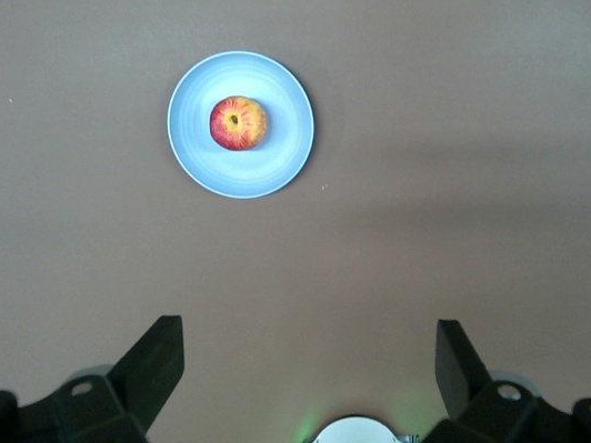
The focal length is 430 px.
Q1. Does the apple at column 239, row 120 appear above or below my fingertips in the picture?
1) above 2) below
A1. 1)

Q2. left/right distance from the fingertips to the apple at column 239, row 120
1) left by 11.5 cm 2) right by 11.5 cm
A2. 1)

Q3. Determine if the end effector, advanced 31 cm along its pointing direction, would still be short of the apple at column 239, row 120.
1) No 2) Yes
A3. 2)

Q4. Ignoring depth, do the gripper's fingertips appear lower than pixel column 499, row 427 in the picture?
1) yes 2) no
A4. 2)

